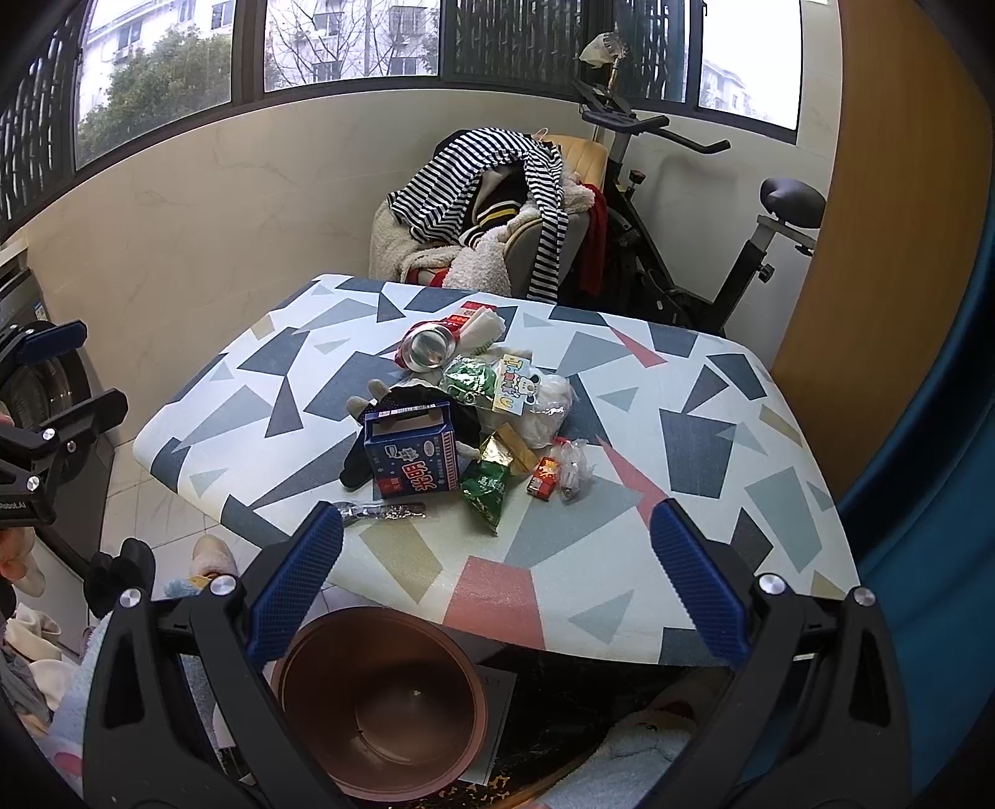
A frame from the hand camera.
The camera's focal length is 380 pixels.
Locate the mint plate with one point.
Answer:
I'd need a view that shows the mint plate, and this one doesn't.
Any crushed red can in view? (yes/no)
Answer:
yes
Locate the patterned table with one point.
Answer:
x=703, y=447
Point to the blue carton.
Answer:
x=412, y=453
